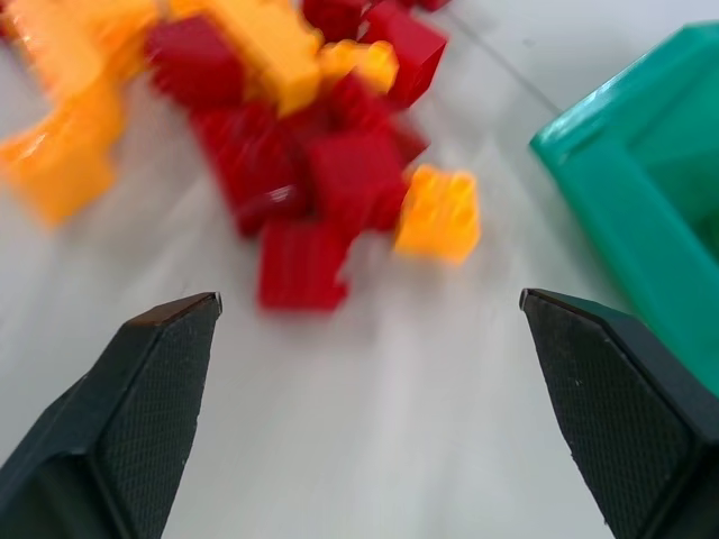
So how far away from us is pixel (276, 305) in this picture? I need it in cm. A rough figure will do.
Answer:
16 cm
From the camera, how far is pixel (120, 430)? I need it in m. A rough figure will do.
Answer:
0.06 m
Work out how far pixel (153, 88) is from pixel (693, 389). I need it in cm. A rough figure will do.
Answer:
22 cm
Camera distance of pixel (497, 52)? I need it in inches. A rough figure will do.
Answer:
10 in
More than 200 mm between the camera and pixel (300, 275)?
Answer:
no
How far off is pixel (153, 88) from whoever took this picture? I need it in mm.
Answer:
199 mm
